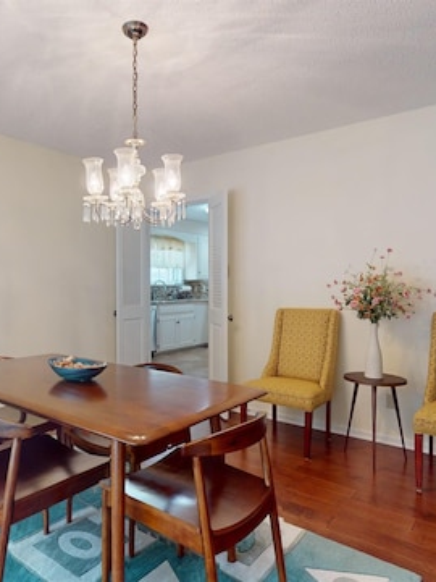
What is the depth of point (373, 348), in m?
3.03
